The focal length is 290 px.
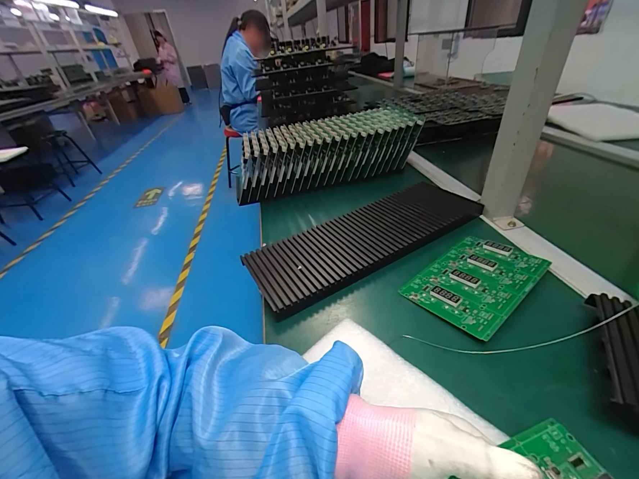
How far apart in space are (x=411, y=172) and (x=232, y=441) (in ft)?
2.16

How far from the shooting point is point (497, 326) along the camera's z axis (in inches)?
12.72

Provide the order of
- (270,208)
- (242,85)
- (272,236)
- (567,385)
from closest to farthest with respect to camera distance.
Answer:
(567,385)
(272,236)
(270,208)
(242,85)

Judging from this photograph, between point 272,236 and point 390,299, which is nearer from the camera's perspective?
point 390,299

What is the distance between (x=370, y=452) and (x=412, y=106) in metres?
1.09

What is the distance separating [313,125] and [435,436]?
0.67 meters

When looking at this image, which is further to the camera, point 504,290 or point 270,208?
point 270,208

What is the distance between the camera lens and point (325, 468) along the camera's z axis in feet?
0.57

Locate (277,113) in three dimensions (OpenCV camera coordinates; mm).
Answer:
(-188, -564, 1282)

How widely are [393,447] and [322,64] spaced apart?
122.7cm

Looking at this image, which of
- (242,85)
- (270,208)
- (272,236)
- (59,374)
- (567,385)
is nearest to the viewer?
(59,374)

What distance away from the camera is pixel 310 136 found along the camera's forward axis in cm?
61.6

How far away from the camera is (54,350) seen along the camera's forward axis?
20.2 cm

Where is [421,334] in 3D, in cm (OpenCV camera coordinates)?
(11.9, 11.1, 33.5)

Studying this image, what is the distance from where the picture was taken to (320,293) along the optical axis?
0.39 meters

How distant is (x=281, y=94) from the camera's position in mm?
1205

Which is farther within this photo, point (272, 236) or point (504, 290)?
point (272, 236)

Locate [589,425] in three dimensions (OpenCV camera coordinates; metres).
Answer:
(0.232, 0.160, 0.246)

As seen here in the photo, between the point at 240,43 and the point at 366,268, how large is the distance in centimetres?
199.6

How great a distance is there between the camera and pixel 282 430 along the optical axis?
190 mm

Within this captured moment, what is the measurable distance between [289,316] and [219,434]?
0.605 feet

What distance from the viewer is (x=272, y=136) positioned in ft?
2.22

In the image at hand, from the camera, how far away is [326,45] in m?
1.12
